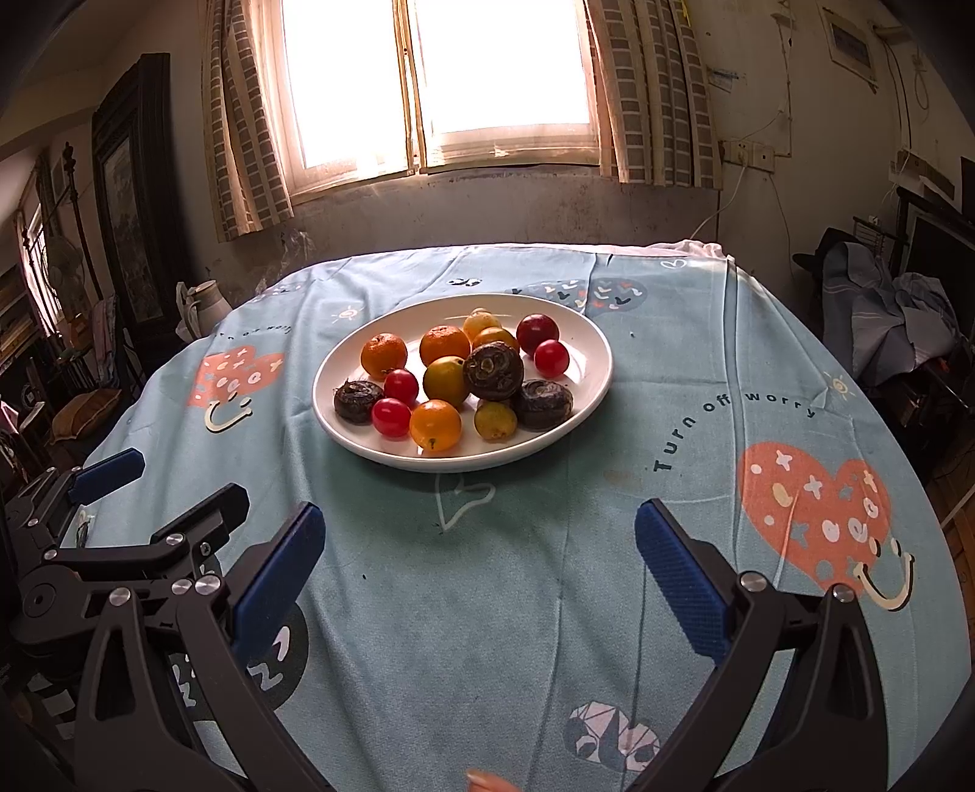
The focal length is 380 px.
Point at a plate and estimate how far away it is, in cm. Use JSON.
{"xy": [431, 312], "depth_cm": 40.7}
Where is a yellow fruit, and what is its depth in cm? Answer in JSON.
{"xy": [445, 383], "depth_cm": 27.7}
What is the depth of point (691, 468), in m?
0.22
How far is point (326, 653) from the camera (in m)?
0.15
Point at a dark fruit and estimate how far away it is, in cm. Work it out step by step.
Position in the image: (492, 370)
Edges: (463, 371), (523, 371)
Span in pixels = 523 − 463 = 60 px
Physical span ≈ 4.3 cm
Distance from the camera = focal length × physical span / span in pixels = 380 × 4.3 / 60 = 27.2 cm
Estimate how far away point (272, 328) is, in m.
0.48
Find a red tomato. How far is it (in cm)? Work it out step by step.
Position in the image: (390, 416)
Edges: (387, 436), (393, 399)
Span in pixels = √((393 − 387)² + (436 − 399)²) = 37 px
Physical span ≈ 2.8 cm
Distance from the camera = focal length × physical span / span in pixels = 380 × 2.8 / 37 = 28.8 cm
